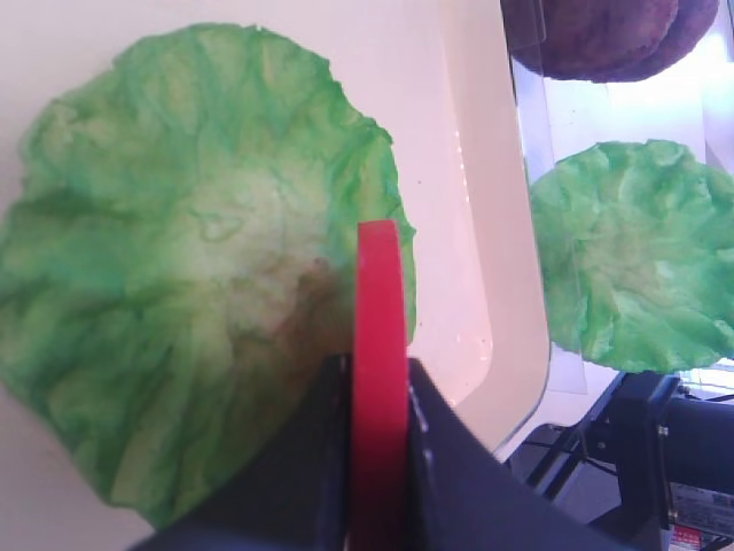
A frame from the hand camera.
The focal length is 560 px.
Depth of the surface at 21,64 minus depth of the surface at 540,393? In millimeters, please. roughly -126 millimetres
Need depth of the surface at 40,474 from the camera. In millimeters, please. roughly 122 millimetres
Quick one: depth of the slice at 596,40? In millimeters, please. roughly 220 millimetres
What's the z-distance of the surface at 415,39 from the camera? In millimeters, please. roughly 217 millimetres
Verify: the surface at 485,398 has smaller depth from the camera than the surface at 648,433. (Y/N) Y
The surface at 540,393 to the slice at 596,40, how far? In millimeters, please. roughly 147 millimetres
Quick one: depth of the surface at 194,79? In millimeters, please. roughly 126 millimetres
